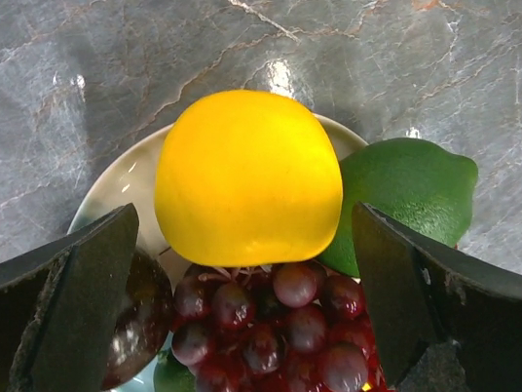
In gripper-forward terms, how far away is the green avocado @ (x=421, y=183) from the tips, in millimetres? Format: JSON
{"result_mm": 18}

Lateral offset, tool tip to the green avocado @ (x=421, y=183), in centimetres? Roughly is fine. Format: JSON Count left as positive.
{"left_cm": -8}

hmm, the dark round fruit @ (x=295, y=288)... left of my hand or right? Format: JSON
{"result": "right"}

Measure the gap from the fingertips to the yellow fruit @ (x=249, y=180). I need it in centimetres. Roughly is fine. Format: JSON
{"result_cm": 2}

